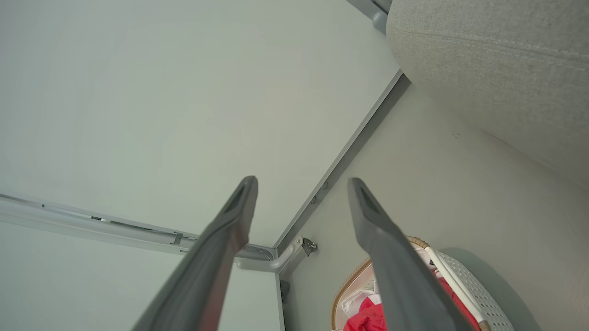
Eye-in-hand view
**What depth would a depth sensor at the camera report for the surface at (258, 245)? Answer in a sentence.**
Judging by eye, the surface at (258, 245) is 101.7cm from the camera.

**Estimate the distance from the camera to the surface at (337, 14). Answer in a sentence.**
In this image, the depth of the surface at (337, 14) is roughly 57.0cm.

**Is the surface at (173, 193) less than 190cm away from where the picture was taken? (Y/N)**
Y.

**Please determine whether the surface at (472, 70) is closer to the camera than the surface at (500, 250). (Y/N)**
Y.

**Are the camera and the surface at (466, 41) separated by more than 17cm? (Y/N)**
Y.

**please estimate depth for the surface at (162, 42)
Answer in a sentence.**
The depth of the surface at (162, 42) is 54.1cm.

